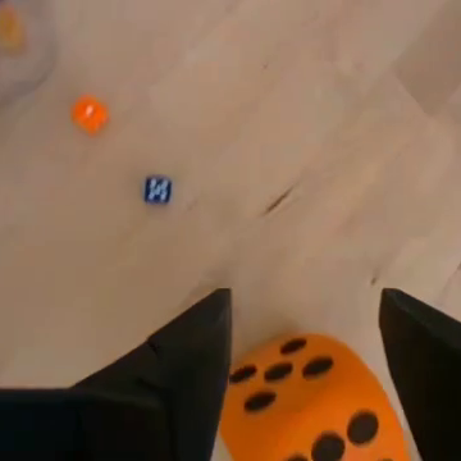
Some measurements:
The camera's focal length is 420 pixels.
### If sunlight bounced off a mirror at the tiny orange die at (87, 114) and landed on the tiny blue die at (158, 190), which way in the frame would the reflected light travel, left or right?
right

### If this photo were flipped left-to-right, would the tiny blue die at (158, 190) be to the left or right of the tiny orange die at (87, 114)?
left

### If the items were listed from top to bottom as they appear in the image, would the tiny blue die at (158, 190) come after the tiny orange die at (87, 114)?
yes

